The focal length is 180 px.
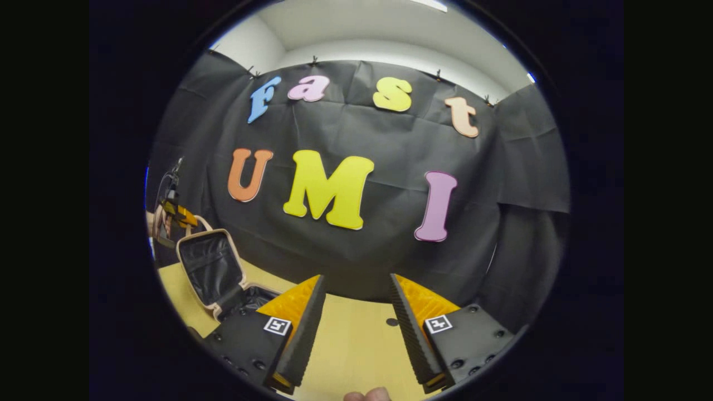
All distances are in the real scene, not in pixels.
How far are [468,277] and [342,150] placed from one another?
2.985 ft

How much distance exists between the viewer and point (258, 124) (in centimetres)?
75.2

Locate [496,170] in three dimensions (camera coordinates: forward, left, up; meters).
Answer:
(0.702, -0.738, 0.273)

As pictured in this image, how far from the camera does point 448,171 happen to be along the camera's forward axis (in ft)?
2.293

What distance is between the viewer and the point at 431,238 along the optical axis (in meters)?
0.717

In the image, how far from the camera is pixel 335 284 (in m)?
0.794

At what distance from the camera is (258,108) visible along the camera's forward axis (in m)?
0.734

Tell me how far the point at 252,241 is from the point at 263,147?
54.0 cm

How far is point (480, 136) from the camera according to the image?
679mm

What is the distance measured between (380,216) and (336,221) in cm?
18.4

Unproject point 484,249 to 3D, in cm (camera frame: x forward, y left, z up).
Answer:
(71.9, -64.7, -18.1)

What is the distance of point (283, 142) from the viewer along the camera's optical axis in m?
0.753

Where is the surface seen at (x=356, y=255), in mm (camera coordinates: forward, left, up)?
(749, -14, -179)

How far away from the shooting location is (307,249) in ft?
2.585

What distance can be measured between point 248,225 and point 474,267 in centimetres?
115.9

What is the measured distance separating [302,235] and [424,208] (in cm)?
53.1

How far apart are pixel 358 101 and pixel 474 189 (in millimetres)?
718

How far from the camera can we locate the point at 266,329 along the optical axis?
64mm
